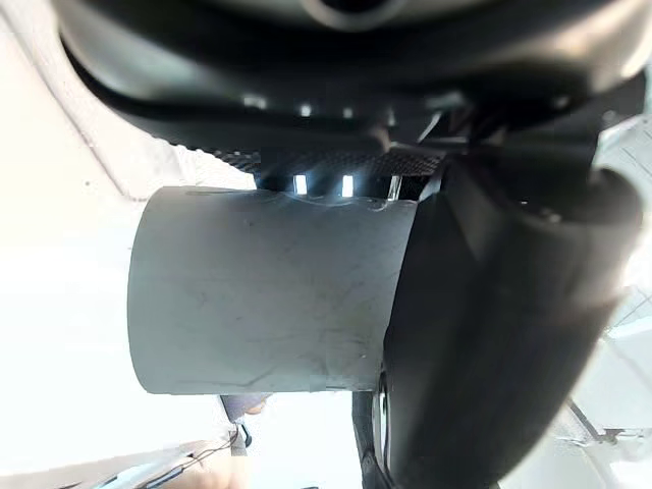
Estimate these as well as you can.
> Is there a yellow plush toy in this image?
No
> Give the depth of the grey cup at column 266, row 290 relative to the camera.
7.9 cm
> Depth to the spot at column 251, row 331, please.
7.9 cm
